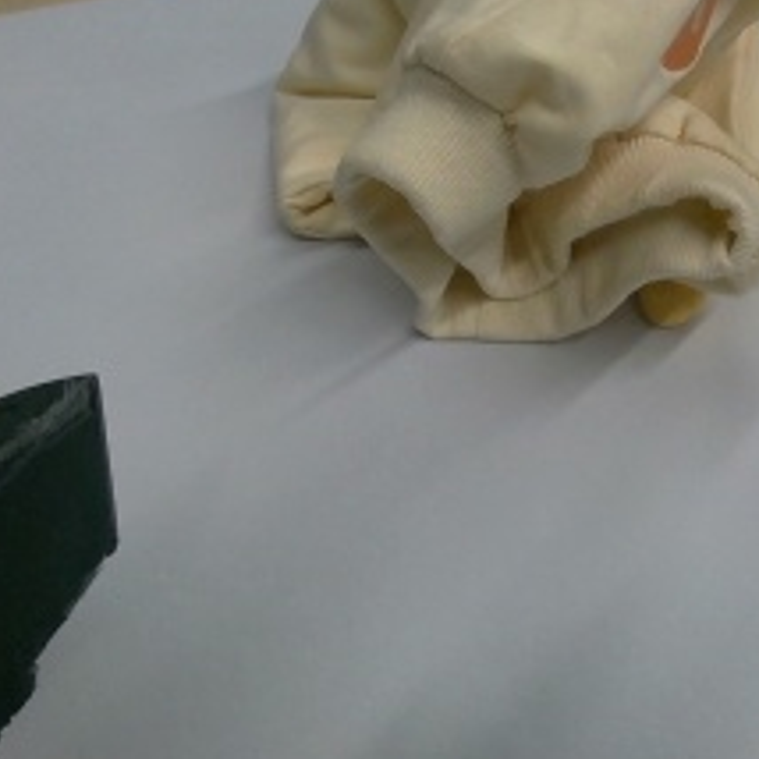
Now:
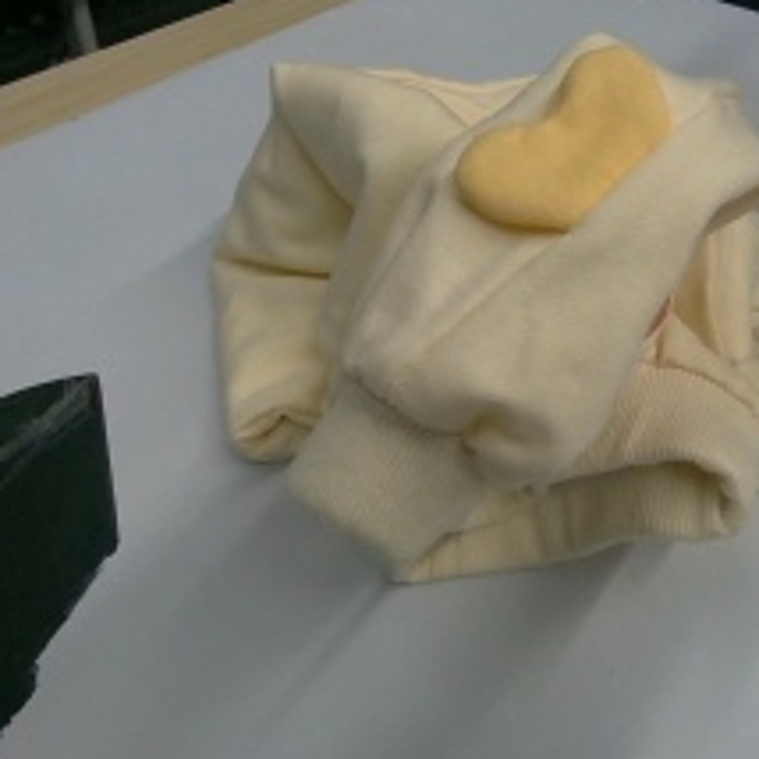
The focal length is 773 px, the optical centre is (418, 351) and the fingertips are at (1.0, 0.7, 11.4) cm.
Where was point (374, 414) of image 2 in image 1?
[429, 91]
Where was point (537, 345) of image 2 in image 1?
[580, 25]
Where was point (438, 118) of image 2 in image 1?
out of view
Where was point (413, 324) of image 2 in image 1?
[472, 12]
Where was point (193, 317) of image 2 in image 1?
[251, 135]
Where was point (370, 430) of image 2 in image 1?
[425, 105]
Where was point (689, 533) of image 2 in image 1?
[697, 269]
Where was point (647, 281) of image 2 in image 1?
out of view
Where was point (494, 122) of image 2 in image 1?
out of view
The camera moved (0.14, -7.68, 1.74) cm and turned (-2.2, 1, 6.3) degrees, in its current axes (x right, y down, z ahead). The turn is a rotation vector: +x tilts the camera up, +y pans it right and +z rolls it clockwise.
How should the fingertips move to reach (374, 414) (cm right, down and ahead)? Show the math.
Match in image 1: (429, 91)
Lens distortion: small
Without the rotation = (429, 91) rotated by (2.2, -1, -6.3) degrees = (385, 59)
Disparity in y = 59 - 414 = -355 px
Pixels from centre = 59 - 351 = -292 px
Depth = (focal length · move down - pixels from centre · move ahead) / disparity = (773 · (-7.68) - (-292) · 1.74) / (-355) = (-5936.64 - (-508.08)) / (-355) = -5428.56 / (-355) = 15.3 cm
Right of the camera = (x - centre x) · depth / focal length = (374 - 418) · 15.3 / 773 = -0.9 cm
Down from the camera = (y - centre y) · depth / focal length = (414 - 351) · 15.3 / 773 = 1.2 cm
From the fingertips = (right, down, depth) - fingertips = (-0.9, 1.2, 15.3) - (1.0, 0.7, 11.4) = (-1.9, 0.5, 3.9) cm
Would closing now pinch that exact spot? no
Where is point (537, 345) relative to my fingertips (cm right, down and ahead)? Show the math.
Match in image 1: (580, 25)
Lens distortion: small
Without the rotation = (580, 25) rotated by (2.2, -1, -6.3) degrees = (530, -25)
Disparity in y = -25 - 345 = -370 px
Pixels from centre = -25 - 351 = -376 px
Depth = (focal length · move down - pixels from centre · move ahead) / disparity = (773 · (-7.68) - (-376) · 1.74) / (-370) = (-5936.64 - (-654.24)) / (-370) = -5282.4 / (-370) = 14.3 cm
Right of the camera = (x - centre x) · depth / focal length = (537 - 418) · 14.3 / 773 = 2.2 cm
Down from the camera = (y - centre y) · depth / focal length = (345 - 351) · 14.3 / 773 = -0.1 cm
From the fingertips = (right, down, depth) - fingertips = (2.2, -0.1, 14.3) - (1.0, 0.7, 11.4) = (1.2, -0.8, 2.9) cm
Would closing now pinch that exact spot? no
